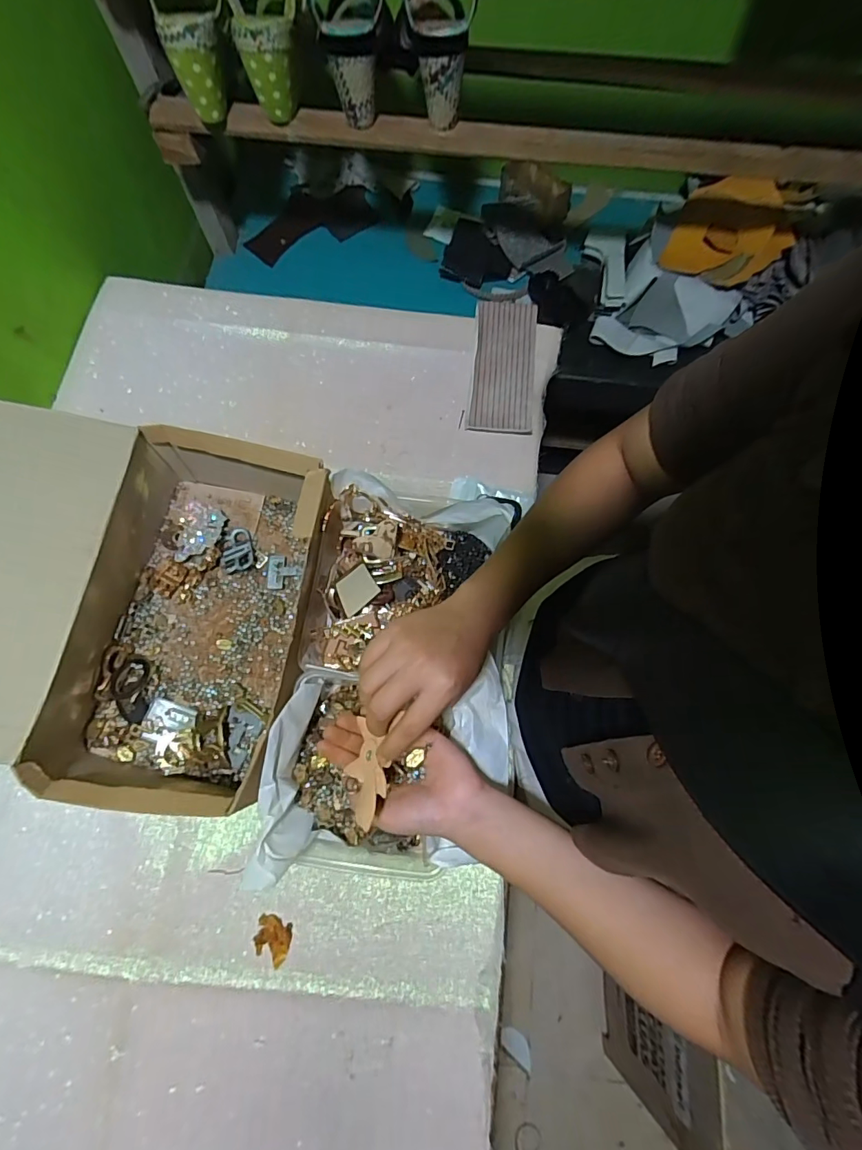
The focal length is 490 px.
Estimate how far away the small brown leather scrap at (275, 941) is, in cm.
45.7
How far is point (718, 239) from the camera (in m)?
0.732
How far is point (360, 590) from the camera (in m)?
0.488
